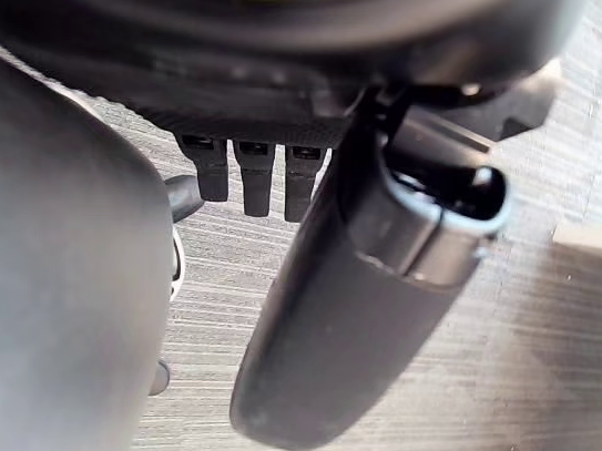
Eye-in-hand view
Query: Looking at this photo, is the point at [335, 256] or the point at [275, 421] farther from where the picture was taken?
Result: The point at [275, 421]
Query: So how far away from us is the point at [417, 332] in this picture?
Result: 0.067 meters
Query: How far from the camera would you say the point at [472, 393] is?
Result: 0.894 meters
Query: Camera distance of the point at [273, 319]?
Result: 0.078 meters
Query: How far is the point at [401, 362] from where the picture was taken?
Result: 0.073 meters
Query: depth from camera for the point at [109, 149]
Result: 0.105 meters
Query: Please give distance of the point at [472, 393] from the point at [401, 362].
Result: 1.024 meters
